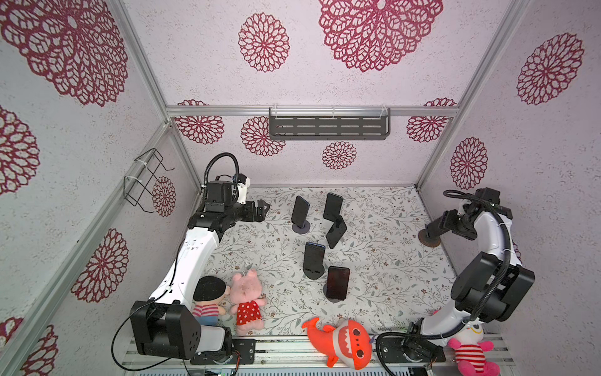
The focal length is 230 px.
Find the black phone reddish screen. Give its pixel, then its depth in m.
(338, 280), 0.788 m
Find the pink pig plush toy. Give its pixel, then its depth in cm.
(246, 287), 81.7 cm
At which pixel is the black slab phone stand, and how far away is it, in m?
(312, 268), 0.889 m
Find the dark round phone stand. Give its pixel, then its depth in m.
(334, 300), 0.846 m
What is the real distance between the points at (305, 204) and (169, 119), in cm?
65.8
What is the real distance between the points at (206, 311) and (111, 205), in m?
0.432
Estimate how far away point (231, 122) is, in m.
1.000
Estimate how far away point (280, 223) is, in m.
1.087
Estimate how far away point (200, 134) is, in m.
1.045
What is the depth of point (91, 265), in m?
0.634
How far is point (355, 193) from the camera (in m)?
1.217
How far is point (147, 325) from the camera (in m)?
0.404
